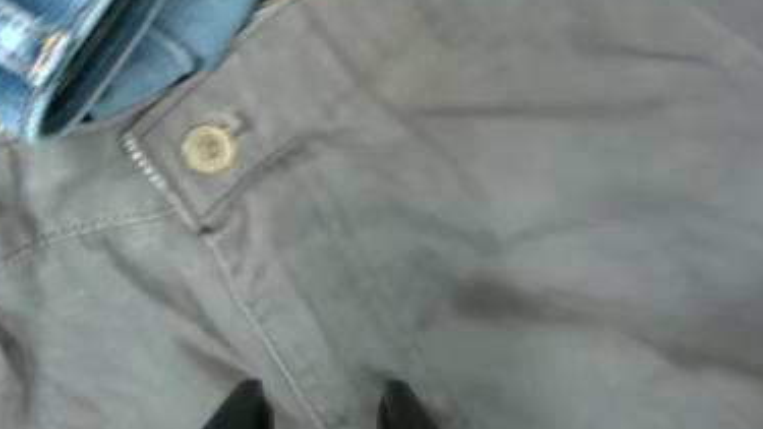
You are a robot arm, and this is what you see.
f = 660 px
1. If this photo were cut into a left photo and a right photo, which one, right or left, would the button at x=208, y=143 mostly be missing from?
right
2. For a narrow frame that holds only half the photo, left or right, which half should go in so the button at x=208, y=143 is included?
left
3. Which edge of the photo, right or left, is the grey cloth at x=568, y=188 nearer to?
right
